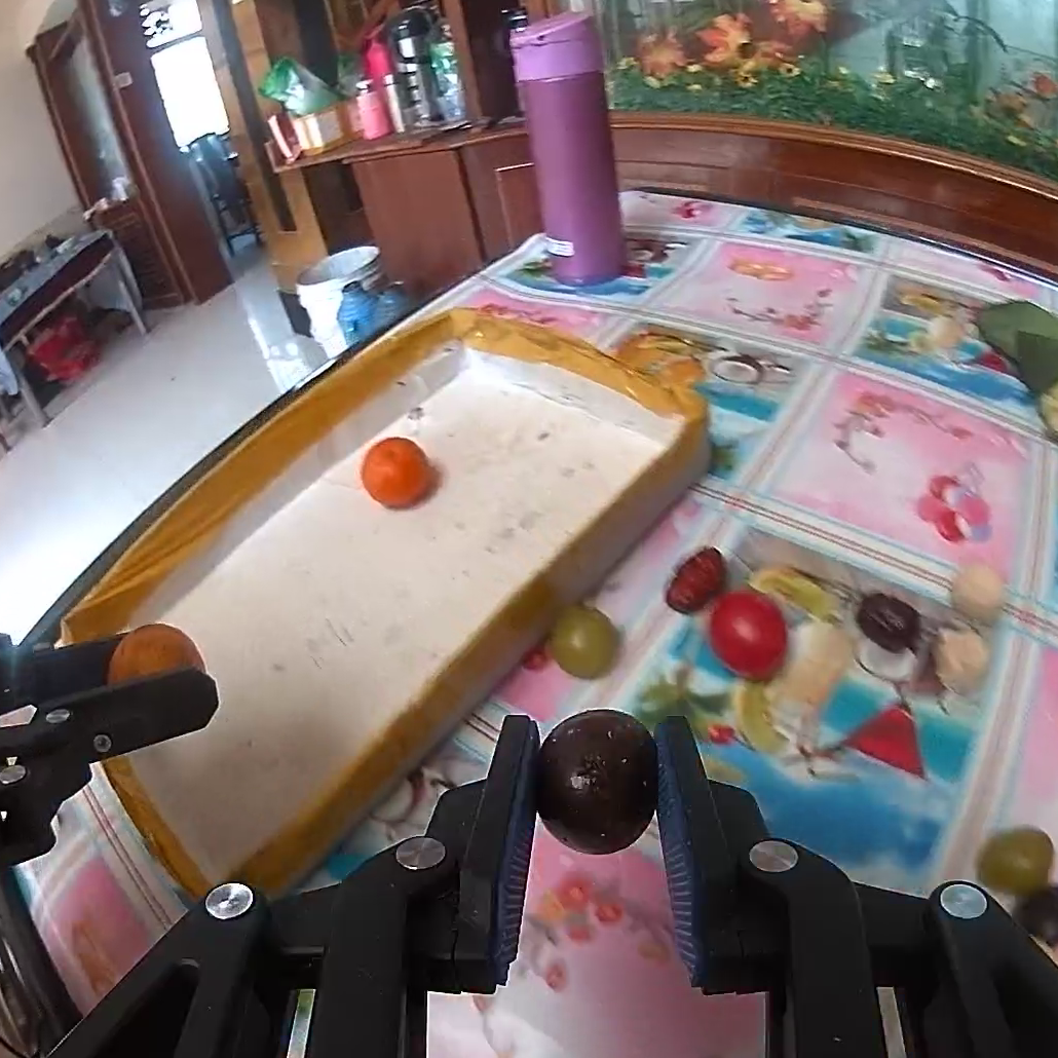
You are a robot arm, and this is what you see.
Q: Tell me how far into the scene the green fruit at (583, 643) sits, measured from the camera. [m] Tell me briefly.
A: The green fruit at (583, 643) has a depth from the camera of 0.229 m.
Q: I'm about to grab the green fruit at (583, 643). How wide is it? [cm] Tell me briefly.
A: To fit around the green fruit at (583, 643), the fingers should spread 2.5 cm.
